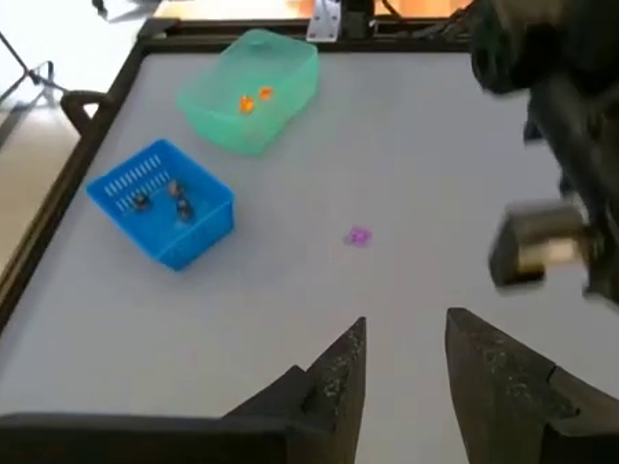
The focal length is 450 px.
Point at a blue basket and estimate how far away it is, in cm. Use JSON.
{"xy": [147, 176], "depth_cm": 56.3}
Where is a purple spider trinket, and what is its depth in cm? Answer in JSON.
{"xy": [358, 238], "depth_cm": 52.7}
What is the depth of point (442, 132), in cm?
61.8
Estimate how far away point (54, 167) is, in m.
1.84
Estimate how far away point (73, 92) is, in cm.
65.1
